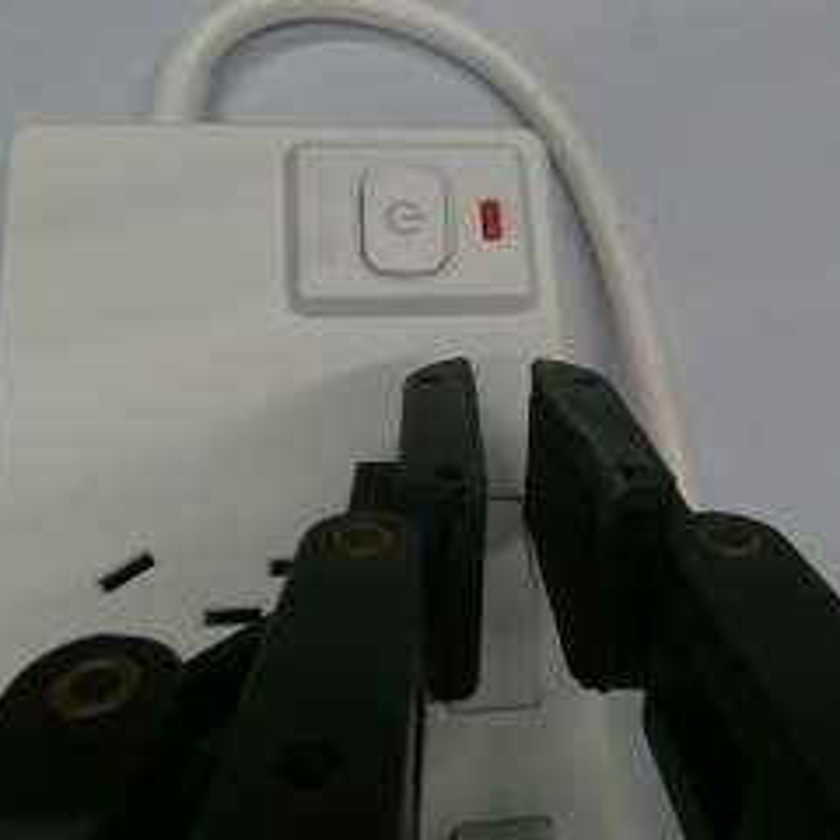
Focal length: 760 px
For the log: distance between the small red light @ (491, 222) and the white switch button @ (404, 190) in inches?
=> ~0.6 inches
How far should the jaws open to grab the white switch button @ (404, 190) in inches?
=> ~0.5 inches
